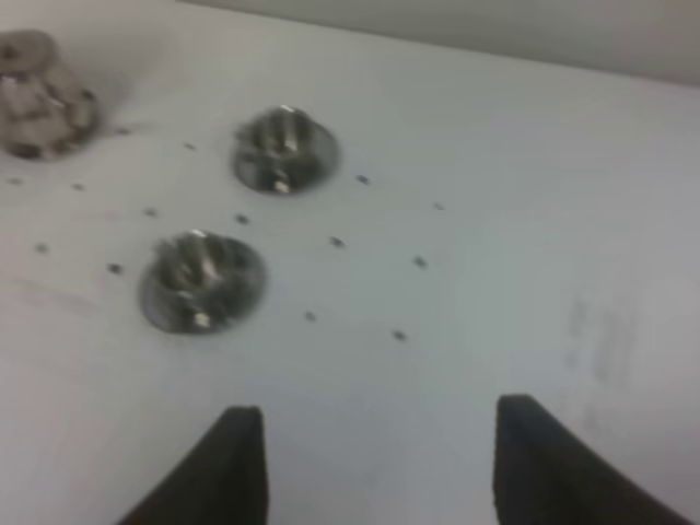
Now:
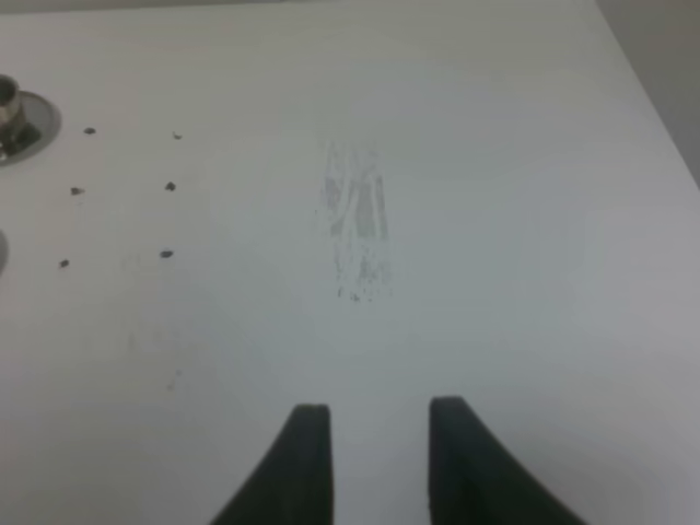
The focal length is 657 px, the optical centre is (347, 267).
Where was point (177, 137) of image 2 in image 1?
[440, 208]
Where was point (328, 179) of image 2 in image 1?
[579, 304]
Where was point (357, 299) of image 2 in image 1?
hidden
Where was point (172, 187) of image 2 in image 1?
[420, 263]
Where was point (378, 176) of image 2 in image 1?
[635, 317]
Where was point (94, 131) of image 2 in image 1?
[367, 182]
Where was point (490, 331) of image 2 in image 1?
out of view
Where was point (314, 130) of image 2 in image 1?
[579, 239]
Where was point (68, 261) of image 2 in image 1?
[315, 315]
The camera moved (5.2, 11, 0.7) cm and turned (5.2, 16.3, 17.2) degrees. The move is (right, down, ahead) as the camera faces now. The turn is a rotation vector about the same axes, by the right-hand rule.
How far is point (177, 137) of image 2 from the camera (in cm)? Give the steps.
In image 1: (440, 208)
Lens distortion: small
With the camera's turn undone = (440, 208) rotated by (-5.2, -16.3, -17.2) degrees = (242, 270)
Parallax in y = 270 - 137 = 133 px
Pixels from centre = 270 - 267 = 3 px
Depth = (focal length × move down - pixels from centre × move ahead) / parallax = (657 × 11 - 3 × 0.7) / 133 = (7227 - 2.1) / 133 = 7224.9 / 133 = 54.3 cm
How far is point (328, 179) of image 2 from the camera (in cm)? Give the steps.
In image 1: (579, 304)
Lens distortion: small
With the camera's turn undone = (579, 304) rotated by (-5.2, -16.3, -17.2) degrees = (395, 320)
Parallax in y = 320 - 179 = 141 px
Pixels from centre = 320 - 267 = 53 px
Depth = (focal length × move down - pixels from centre × move ahead) / parallax = (657 × 11 - 53 × 0.7) / 141 = (7227 - 37.1) / 141 = 7189.9 / 141 = 51.0 cm
